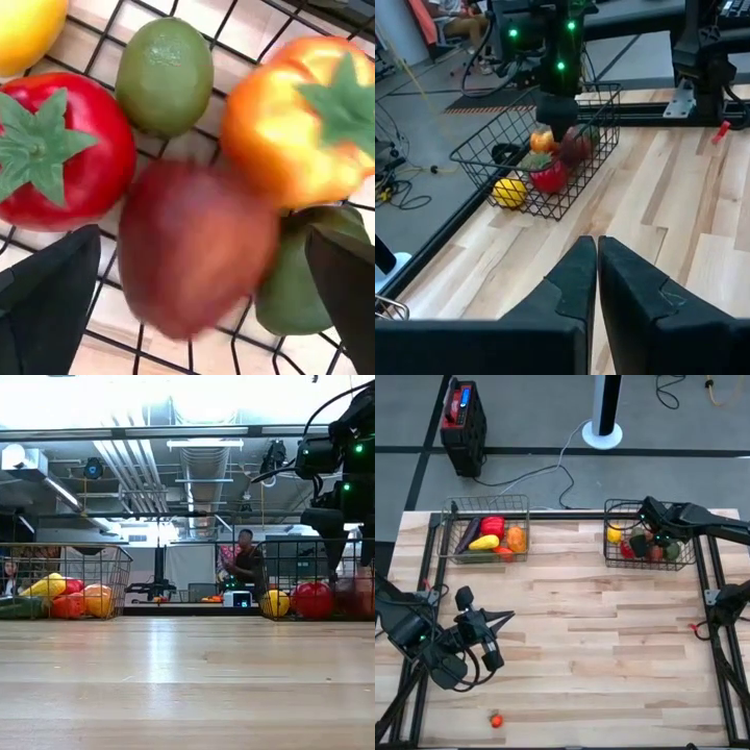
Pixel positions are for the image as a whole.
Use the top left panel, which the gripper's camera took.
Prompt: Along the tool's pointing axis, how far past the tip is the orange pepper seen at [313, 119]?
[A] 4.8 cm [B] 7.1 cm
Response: A

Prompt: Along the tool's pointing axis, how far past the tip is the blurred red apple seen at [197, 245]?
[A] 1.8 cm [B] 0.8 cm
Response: A

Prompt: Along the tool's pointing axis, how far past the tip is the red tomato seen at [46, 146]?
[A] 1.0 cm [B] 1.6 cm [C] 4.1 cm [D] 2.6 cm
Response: D

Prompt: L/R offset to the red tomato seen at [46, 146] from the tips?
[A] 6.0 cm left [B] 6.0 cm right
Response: A

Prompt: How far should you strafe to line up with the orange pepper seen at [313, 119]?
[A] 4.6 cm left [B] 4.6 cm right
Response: B

